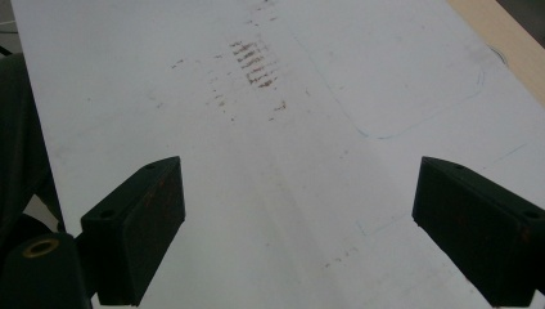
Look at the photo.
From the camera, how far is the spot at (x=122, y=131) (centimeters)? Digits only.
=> 29.6
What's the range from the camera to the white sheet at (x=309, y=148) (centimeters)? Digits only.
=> 29.1
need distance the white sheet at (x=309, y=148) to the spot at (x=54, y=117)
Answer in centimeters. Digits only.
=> 27.7
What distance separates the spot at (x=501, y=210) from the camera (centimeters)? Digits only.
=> 6.6
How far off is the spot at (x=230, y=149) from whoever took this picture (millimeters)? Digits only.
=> 290
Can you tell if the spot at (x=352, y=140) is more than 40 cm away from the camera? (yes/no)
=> No.
